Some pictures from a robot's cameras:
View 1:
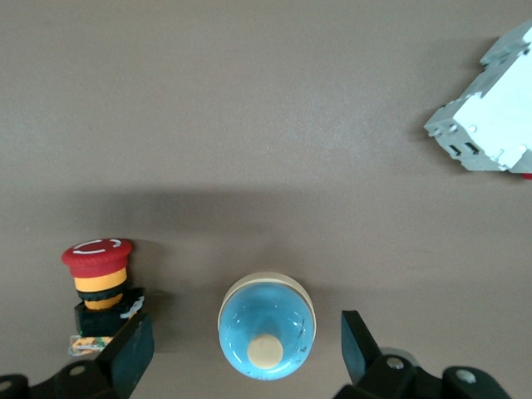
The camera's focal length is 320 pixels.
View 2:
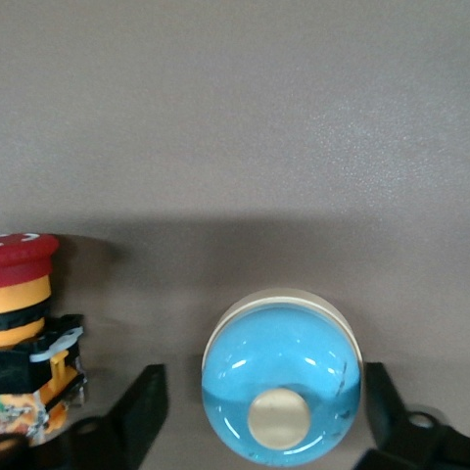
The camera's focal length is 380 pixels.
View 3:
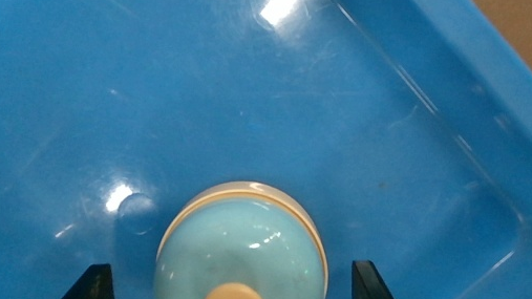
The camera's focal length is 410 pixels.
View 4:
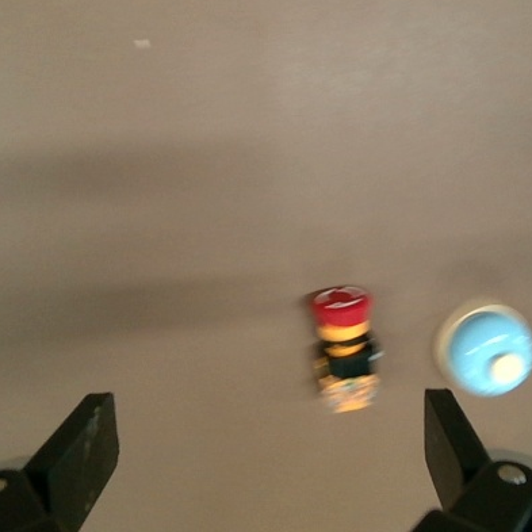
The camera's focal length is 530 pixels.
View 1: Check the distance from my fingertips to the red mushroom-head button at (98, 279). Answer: 9.1 cm
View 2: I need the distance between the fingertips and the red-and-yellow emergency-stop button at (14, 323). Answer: 9.6 cm
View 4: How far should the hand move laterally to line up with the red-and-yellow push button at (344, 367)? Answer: right: 3.8 cm
